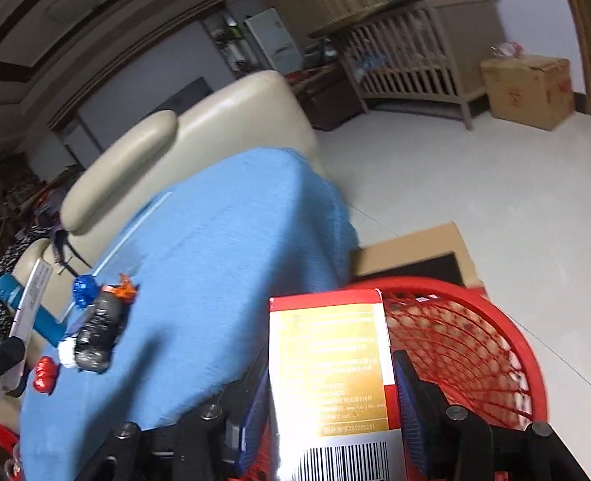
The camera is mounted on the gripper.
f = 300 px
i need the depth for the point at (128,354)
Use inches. 11.8 in
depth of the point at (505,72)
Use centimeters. 118.8 cm
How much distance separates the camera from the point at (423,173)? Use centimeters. 142.0 cm
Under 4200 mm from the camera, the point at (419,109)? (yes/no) yes
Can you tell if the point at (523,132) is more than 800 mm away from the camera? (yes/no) yes
